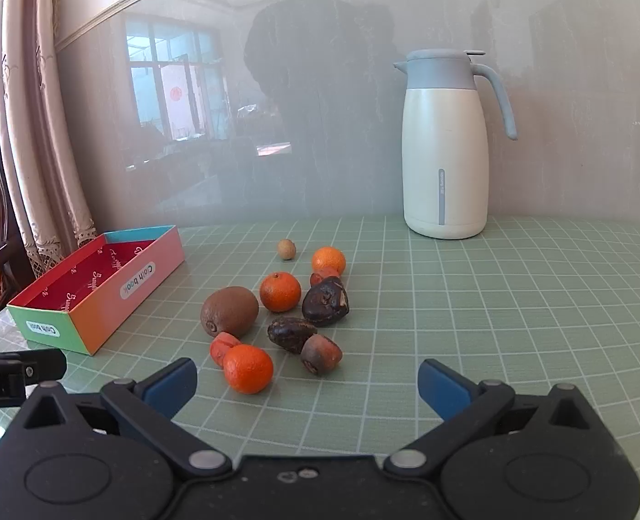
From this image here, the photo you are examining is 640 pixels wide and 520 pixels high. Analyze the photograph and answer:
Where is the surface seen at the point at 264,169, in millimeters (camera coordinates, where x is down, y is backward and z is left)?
(-168, -609, 101)

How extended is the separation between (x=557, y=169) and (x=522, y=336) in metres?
0.393

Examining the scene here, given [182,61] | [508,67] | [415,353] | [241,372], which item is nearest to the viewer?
[241,372]

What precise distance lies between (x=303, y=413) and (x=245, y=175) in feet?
1.626

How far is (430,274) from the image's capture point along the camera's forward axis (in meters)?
0.378

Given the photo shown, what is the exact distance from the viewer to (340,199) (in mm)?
601

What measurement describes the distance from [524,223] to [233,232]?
48.4 cm

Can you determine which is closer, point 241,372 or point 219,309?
point 241,372

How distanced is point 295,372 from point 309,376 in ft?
0.042

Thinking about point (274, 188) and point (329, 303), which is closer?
point (329, 303)

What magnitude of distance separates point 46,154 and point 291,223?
0.635m

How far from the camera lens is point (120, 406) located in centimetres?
6.7

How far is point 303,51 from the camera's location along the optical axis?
0.500 meters

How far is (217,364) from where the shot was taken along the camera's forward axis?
0.921 feet

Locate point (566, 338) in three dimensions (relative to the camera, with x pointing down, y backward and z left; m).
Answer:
(0.067, -0.246, -0.226)

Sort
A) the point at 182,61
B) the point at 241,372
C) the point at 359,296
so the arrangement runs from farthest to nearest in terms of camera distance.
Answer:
the point at 182,61 → the point at 359,296 → the point at 241,372

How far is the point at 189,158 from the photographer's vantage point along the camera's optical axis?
0.630 metres

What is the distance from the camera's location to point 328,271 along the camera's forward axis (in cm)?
35.4

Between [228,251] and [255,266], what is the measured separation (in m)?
0.080

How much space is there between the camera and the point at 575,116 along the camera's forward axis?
42.7cm

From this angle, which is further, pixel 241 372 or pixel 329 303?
pixel 329 303

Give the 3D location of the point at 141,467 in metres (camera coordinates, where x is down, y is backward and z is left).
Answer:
(0.037, -0.047, 0.032)

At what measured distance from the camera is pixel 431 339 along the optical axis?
280 millimetres
